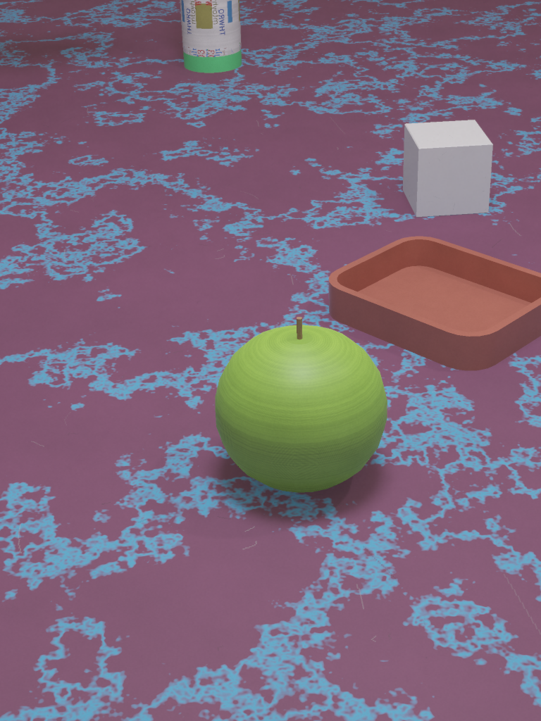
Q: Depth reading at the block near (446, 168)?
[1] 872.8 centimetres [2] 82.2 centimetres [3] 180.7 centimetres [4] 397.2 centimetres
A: [2] 82.2 centimetres
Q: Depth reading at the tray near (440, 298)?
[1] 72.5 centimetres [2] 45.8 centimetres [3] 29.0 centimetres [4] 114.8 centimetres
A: [1] 72.5 centimetres
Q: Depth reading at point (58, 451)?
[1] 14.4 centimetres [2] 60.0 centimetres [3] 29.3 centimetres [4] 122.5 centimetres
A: [2] 60.0 centimetres
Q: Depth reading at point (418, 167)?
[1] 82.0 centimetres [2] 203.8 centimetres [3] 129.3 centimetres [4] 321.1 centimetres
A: [1] 82.0 centimetres
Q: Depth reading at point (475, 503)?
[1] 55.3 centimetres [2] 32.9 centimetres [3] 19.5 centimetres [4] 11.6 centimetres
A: [1] 55.3 centimetres
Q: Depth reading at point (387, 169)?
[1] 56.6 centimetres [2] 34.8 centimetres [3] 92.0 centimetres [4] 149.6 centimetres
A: [3] 92.0 centimetres
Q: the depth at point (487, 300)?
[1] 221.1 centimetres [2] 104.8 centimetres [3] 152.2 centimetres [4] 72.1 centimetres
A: [4] 72.1 centimetres
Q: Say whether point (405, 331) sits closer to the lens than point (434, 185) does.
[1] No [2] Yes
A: [2] Yes
